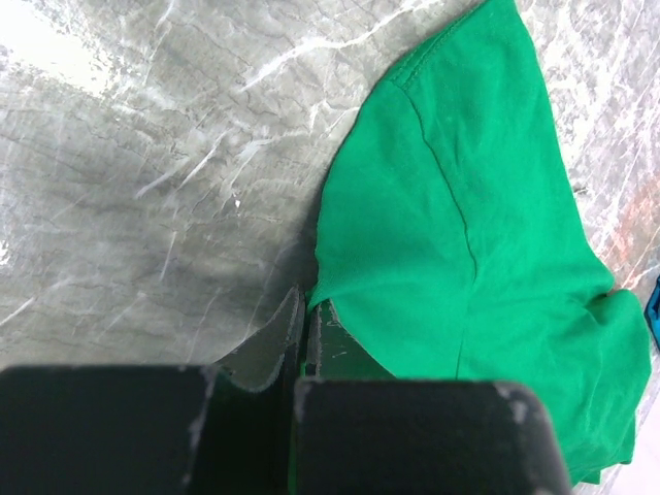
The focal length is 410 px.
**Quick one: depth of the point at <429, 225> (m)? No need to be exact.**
Around 0.23 m.

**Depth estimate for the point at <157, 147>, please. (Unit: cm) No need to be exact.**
It's roughly 15 cm from the lens.

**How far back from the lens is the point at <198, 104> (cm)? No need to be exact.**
That's 15 cm.

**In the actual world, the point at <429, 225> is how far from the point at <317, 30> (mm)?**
The distance is about 117 mm.

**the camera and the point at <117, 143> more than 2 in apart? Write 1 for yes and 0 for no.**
1

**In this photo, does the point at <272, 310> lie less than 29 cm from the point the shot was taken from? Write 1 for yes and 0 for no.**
1

